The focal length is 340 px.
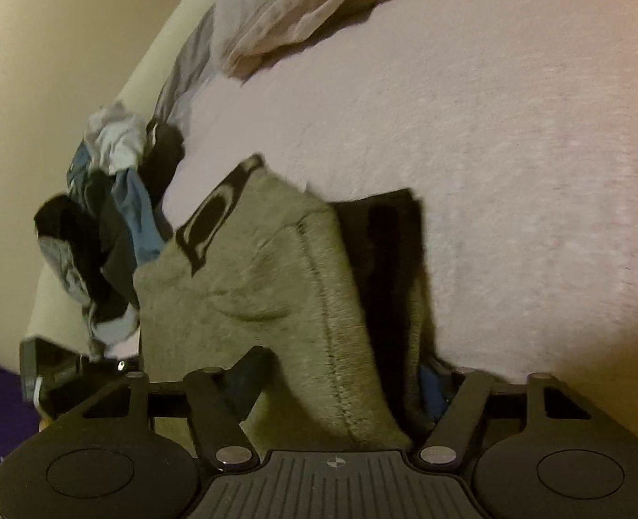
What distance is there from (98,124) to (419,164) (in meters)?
0.744

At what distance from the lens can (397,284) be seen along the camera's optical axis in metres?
0.139

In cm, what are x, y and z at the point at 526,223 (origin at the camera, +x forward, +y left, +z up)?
(11.2, -7.8, 1.4)

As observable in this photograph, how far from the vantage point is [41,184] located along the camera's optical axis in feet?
2.563

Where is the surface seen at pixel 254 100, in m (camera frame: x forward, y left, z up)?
(0.443, 0.092, 0.224)

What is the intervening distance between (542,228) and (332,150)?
0.542 ft

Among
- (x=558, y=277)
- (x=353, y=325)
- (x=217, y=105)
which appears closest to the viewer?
(x=558, y=277)

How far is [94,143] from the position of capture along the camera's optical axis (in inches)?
23.98

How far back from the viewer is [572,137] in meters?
0.101

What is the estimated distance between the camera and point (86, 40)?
0.775 m

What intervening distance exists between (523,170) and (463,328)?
6.8 cm

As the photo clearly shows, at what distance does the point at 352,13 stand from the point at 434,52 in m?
0.176

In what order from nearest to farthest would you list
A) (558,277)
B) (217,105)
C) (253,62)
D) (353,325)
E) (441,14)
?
1. (558,277)
2. (353,325)
3. (441,14)
4. (253,62)
5. (217,105)

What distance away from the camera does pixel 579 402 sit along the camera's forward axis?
2.43 inches

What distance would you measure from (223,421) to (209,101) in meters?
0.713

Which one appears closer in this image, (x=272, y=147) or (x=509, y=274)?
(x=509, y=274)

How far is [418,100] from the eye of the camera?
0.595ft

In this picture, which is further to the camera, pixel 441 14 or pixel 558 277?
pixel 441 14

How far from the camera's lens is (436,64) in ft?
0.581

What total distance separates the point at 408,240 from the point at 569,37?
134 millimetres

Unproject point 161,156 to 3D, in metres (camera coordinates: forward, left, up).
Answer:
(0.628, 0.322, 0.209)

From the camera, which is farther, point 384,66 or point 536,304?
point 384,66

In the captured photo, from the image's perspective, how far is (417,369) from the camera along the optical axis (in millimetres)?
121
